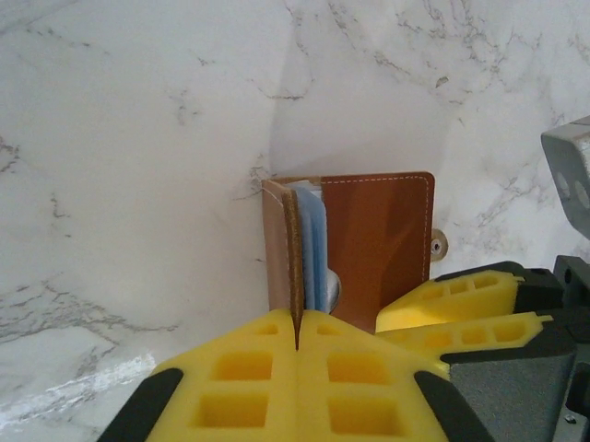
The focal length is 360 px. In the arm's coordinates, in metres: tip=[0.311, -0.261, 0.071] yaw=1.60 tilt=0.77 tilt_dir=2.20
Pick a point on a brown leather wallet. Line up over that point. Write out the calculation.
Brown leather wallet: pixel (380, 214)
Spot straight below the gripper: (202, 280)
Gap right in the image ≈ 0.079 m
Gap up in the image ≈ 0.025 m
Image right, in the arm's axes = (cos(yaw), sin(yaw)) = (cos(1.60), sin(1.60)) = (-0.029, 1.000)
Image up, in the arm's axes = (-sin(yaw), cos(yaw)) = (-1.000, -0.029)
Move = gap right * image right + gap up * image up = 0.079 * (-0.029, 1.000) + 0.025 * (-1.000, -0.029) = (-0.027, 0.078) m
New position = tip + move = (0.311, -0.261) + (-0.027, 0.078) = (0.284, -0.183) m
Length of the move = sqrt((-0.027)^2 + 0.078^2) = 0.083 m
Lined up to begin with (within 0.02 m)? 0.083 >= 0.02, so no
